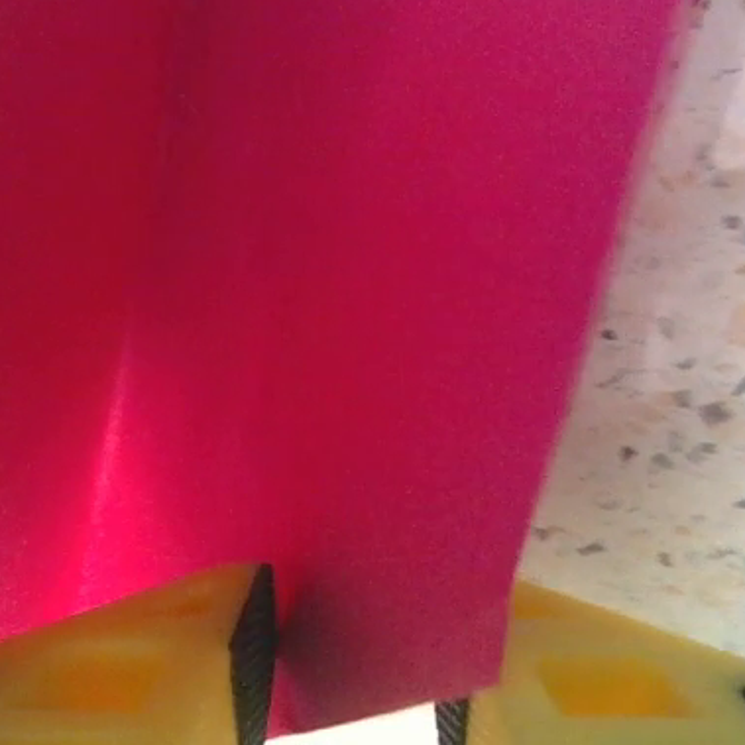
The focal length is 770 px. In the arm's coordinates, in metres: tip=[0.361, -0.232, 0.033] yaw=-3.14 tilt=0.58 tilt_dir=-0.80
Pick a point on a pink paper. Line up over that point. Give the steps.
Pink paper: pixel (170, 191)
Going straight down, the gripper lands at: (352, 600)
Error right in the picture ~ -0.038 m
Error up in the picture ~ 0.052 m
Picture right, in the arm's axes = (cos(yaw), sin(yaw)) = (cos(-3.14), sin(-3.14)) = (-1.000, -0.002)
Picture up, in the arm's axes = (-sin(yaw), cos(yaw)) = (0.002, -1.000)
Move = error right * picture right + error up * picture up = -0.038 * (-1.000, -0.002) + 0.052 * (0.002, -1.000) = (0.038, -0.052) m
New position = tip + move = (0.361, -0.232) + (0.038, -0.052) = (0.399, -0.284) m
Distance to move = sqrt(0.038**2 + (-0.052)**2) = 0.064 m
Lined up to begin with (within 0.02 m)? 0.064 >= 0.02, so no
